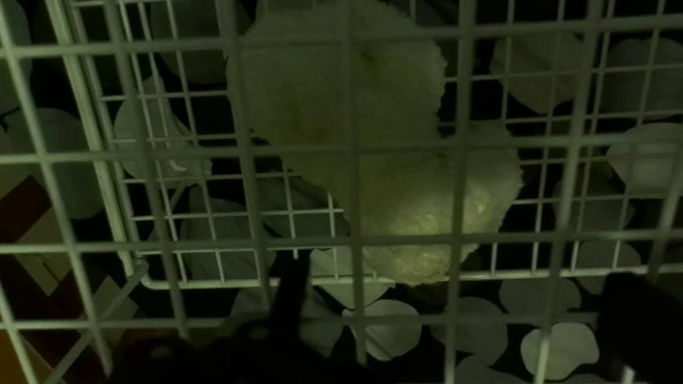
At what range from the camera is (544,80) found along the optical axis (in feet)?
1.515

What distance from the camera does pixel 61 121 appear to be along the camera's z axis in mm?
502

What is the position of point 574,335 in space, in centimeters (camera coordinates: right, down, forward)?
(25.9, 16.0, 59.2)

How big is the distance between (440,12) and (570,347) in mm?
397

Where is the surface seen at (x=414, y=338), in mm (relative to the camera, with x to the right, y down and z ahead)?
(83, 168, 614)

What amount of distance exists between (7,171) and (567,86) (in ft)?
1.728

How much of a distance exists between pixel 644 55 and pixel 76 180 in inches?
20.81

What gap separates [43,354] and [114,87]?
24.1cm

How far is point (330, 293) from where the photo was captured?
0.587 metres

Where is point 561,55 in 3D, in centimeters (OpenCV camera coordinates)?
(18.2, -11.2, 45.2)

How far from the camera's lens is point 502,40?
45.0 centimetres

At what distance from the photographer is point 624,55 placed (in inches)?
17.84

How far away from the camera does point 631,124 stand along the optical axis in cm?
48.0

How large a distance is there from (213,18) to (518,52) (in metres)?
0.256

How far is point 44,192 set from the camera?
56.5 cm

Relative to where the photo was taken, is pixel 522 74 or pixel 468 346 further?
pixel 468 346

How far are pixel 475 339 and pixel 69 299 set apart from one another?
43.6cm

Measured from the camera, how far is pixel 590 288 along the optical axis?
22.28 inches

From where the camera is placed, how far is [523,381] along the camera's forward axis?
1.989 feet
